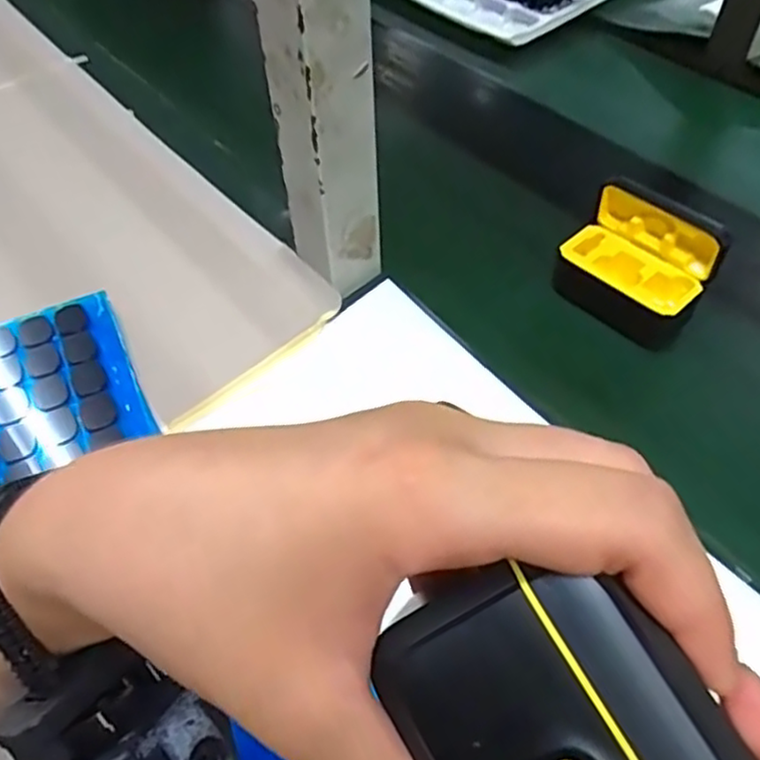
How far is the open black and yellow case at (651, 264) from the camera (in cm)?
43.0
